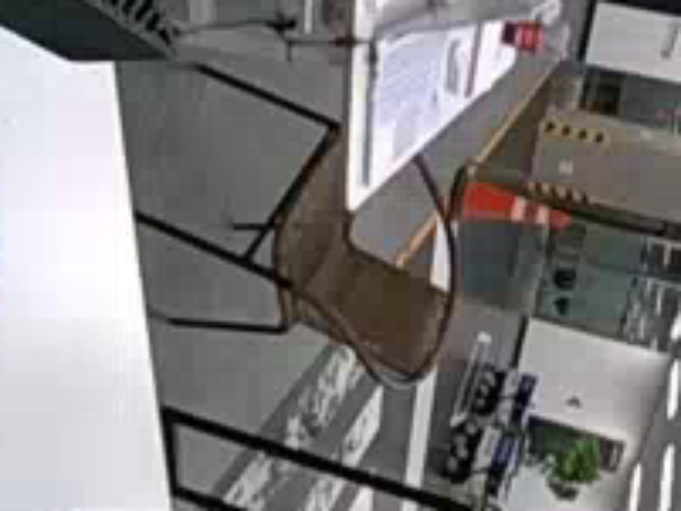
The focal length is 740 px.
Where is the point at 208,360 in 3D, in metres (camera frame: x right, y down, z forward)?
(-0.414, 0.341, 2.435)

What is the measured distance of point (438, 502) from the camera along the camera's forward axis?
1.902m

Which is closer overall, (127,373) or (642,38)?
(127,373)

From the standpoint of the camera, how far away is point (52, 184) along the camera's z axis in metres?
0.501

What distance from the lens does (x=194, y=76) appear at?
6.572 feet

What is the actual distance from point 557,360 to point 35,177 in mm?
10198

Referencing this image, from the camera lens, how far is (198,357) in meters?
2.366

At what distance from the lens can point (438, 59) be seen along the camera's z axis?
1381 millimetres

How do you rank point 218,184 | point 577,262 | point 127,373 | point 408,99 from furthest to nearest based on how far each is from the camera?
point 577,262
point 218,184
point 408,99
point 127,373

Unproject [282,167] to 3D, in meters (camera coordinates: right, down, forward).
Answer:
(-0.183, -0.296, 2.553)

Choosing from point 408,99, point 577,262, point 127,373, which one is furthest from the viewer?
point 577,262

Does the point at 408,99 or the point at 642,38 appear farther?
the point at 642,38

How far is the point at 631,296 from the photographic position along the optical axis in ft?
33.130

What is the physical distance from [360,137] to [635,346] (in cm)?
976.6

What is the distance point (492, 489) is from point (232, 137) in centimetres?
683.8

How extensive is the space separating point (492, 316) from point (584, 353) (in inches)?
87.13

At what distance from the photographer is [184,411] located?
7.768ft

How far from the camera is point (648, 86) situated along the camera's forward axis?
9.461 metres

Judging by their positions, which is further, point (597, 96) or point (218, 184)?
point (597, 96)

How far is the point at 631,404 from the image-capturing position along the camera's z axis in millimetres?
9706

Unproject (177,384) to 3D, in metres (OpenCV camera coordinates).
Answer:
(-0.479, 0.391, 2.288)

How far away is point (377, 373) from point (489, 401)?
281.91 inches

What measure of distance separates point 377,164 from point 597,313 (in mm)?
9803
